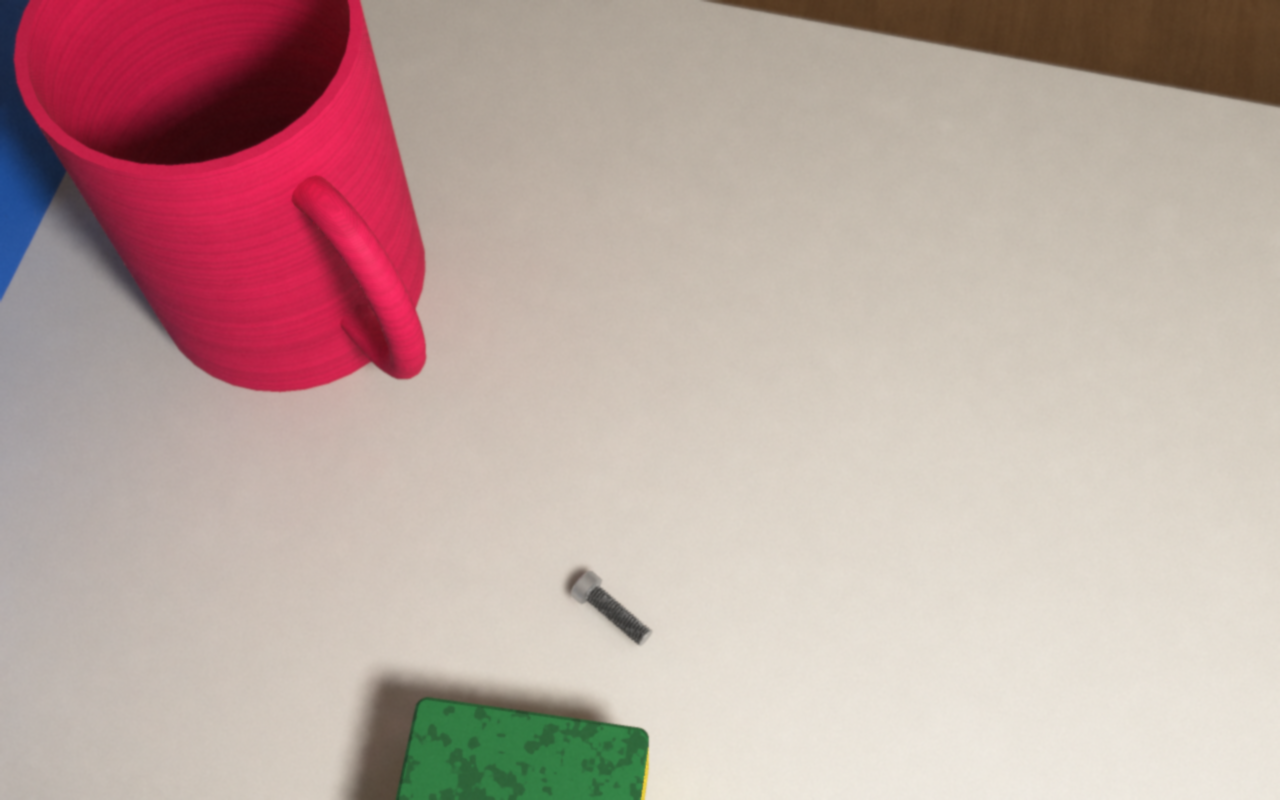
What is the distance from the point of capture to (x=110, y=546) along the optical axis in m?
0.420

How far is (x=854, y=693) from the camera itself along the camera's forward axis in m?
0.401

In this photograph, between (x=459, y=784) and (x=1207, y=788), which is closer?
(x=459, y=784)

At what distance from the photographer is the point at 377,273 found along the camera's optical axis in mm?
355

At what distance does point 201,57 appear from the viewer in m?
0.420

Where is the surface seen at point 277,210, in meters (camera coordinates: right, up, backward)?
(-0.090, 0.047, -0.360)

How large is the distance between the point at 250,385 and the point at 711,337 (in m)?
0.141

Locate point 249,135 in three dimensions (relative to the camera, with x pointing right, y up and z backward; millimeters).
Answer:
(-123, 83, -456)

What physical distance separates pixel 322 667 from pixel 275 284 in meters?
0.107

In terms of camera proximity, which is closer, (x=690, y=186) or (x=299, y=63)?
(x=299, y=63)

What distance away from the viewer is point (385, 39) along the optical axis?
50.0cm

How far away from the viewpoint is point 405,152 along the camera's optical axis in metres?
0.479

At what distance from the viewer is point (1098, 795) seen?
38.9cm

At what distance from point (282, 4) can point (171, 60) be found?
3.9 cm

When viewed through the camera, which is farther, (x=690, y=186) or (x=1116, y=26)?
(x=1116, y=26)

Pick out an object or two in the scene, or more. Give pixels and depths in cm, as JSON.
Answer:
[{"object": "mug", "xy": [252, 206], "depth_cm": 35.5}]

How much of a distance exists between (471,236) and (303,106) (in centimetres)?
6.5

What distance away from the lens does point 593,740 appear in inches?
13.97
